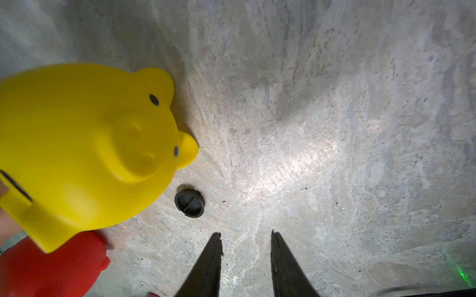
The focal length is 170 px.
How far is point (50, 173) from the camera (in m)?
0.078
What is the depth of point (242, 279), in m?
0.247
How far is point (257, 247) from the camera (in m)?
0.212
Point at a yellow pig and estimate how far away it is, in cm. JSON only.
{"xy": [77, 143], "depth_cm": 8.0}
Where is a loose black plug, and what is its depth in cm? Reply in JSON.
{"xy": [190, 202], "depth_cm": 19.9}
